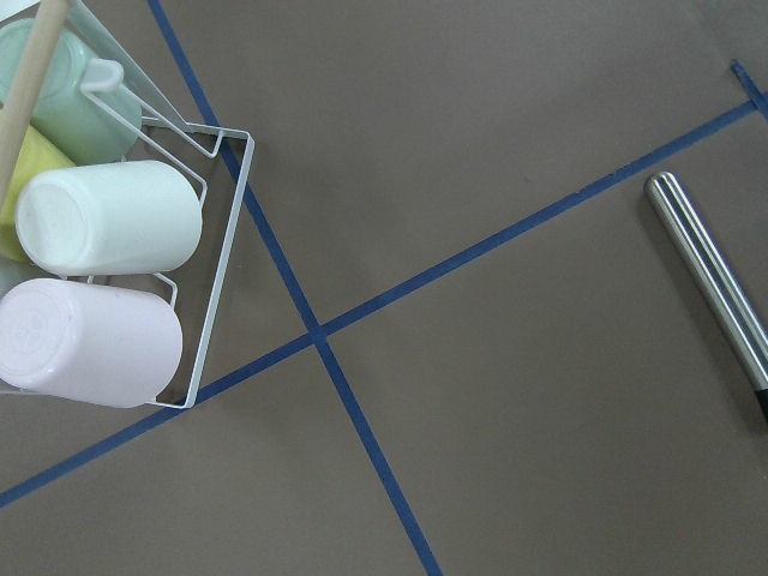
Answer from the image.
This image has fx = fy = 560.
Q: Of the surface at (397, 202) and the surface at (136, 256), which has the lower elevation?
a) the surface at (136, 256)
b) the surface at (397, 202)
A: b
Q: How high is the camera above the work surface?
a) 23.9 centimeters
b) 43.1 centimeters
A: b
